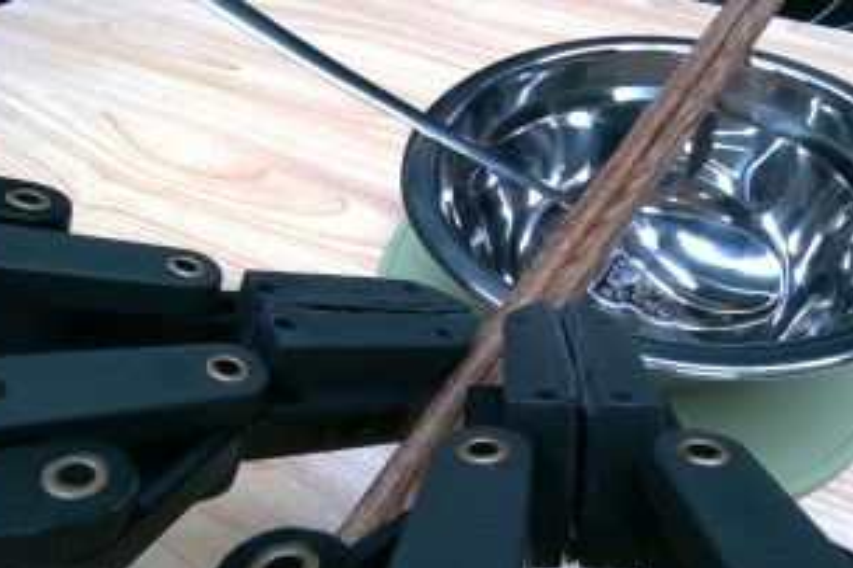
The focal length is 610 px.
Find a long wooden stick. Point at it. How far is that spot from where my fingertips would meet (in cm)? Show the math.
Where the fingertips would meet: pixel (556, 370), depth ~ 11.2 cm
Long wooden stick: pixel (588, 211), depth ~ 12.1 cm
Ahead = object depth - fingertip depth = 12.1 - 11.2 = 0.9 cm
Right of the fingertips ~ 0.7 cm
Down from the fingertips ~ -3.1 cm
Total distance = sqrt(ahead**2 + right**2 + down**2) = sqrt(0.9**2 + 0.7**2 + (-3.1)**2) = 3.3 cm
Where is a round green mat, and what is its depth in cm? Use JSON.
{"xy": [815, 407], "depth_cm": 16.2}
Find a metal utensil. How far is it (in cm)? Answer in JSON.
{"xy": [339, 74], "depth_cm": 15.2}
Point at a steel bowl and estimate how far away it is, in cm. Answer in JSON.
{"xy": [759, 197], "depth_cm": 18.7}
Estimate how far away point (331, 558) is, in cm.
5.0
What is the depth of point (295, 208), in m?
0.225
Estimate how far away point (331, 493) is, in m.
0.153
